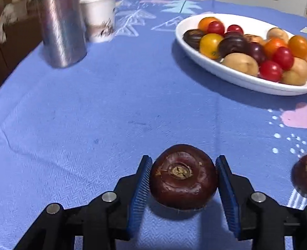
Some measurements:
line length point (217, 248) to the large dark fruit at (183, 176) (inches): 2.6
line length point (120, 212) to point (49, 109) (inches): 7.1
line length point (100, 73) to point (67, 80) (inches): 1.9
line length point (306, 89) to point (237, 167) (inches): 5.0
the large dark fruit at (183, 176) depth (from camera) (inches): 4.1
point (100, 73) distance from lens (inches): 9.9
